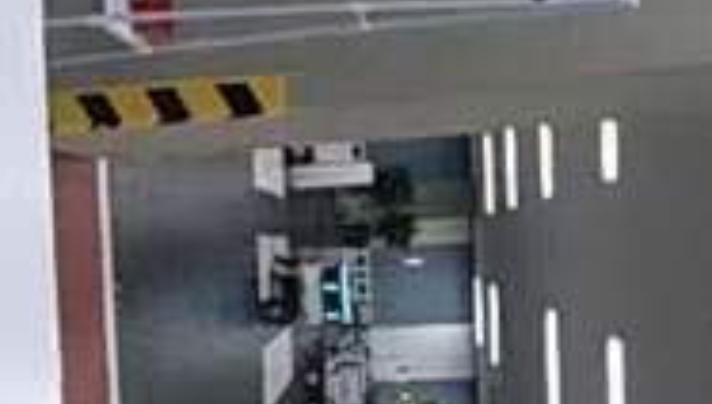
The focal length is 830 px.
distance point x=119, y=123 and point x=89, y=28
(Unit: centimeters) about 25.2 cm
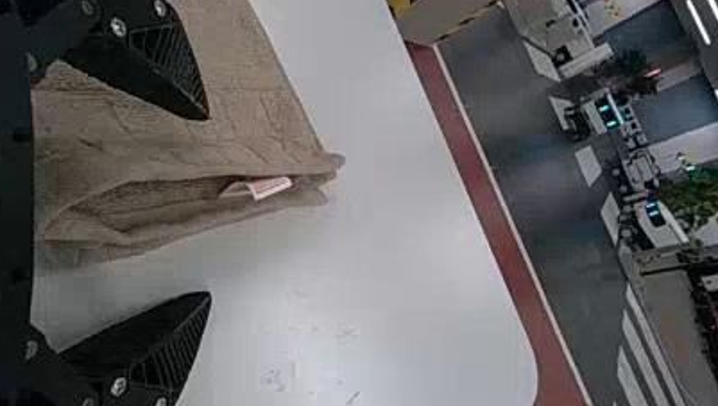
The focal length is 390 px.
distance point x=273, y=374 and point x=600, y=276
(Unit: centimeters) about 500.0 cm
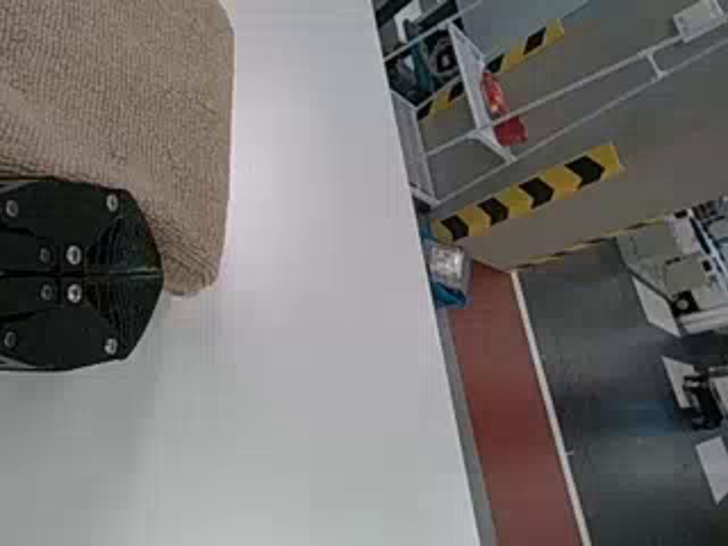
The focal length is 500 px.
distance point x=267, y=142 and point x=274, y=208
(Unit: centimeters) about 5.1 cm
